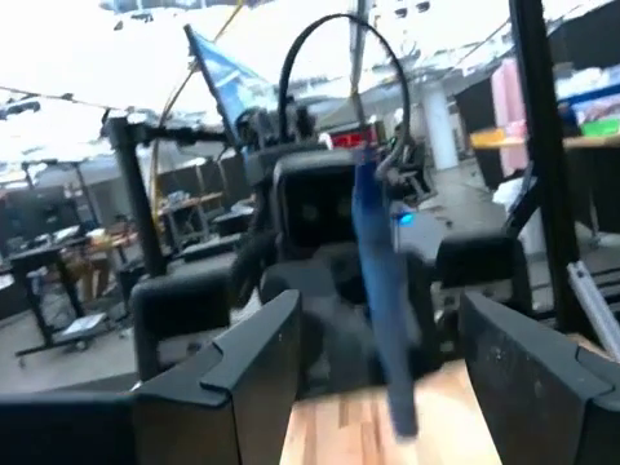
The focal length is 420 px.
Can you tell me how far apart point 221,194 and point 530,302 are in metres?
5.177

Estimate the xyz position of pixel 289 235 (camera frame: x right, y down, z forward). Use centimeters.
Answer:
(-1.0, 0.2, 21.3)

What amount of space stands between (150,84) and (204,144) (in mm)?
3884

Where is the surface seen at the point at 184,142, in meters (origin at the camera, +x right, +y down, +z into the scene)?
(-0.336, -0.241, 1.157)

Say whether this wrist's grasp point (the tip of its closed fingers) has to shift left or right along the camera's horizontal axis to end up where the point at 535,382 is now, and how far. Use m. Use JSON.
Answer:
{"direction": "right", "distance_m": 0.019}

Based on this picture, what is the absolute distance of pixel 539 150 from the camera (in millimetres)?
537

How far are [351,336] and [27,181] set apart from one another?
5.792 meters

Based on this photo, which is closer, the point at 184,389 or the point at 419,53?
the point at 184,389

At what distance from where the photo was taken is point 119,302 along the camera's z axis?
4650 mm

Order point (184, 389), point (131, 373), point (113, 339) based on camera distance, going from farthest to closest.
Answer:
point (113, 339) > point (131, 373) > point (184, 389)

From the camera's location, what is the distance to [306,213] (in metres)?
0.211

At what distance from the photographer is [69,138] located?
494.5 centimetres

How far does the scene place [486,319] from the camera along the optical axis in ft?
0.280

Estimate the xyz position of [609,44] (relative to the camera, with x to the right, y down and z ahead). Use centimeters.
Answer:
(204.3, -128.7, 268.3)

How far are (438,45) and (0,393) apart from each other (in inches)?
213.56

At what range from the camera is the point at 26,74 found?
4.271m

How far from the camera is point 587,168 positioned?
9.237 ft

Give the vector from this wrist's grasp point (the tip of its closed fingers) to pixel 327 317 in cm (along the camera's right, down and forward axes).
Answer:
(-1.2, 1.2, 5.1)

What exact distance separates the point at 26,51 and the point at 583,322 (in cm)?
495.6

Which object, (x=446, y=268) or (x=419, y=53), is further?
(x=419, y=53)

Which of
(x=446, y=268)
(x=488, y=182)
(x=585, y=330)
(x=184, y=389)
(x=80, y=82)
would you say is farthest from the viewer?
(x=488, y=182)

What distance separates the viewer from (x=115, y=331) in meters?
4.174

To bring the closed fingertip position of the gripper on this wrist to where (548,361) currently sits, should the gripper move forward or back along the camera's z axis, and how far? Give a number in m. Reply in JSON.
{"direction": "back", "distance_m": 0.042}

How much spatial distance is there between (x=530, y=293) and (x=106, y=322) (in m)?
4.674

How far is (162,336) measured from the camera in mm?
187

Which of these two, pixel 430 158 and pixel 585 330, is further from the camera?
pixel 430 158

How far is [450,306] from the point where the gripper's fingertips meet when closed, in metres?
0.115
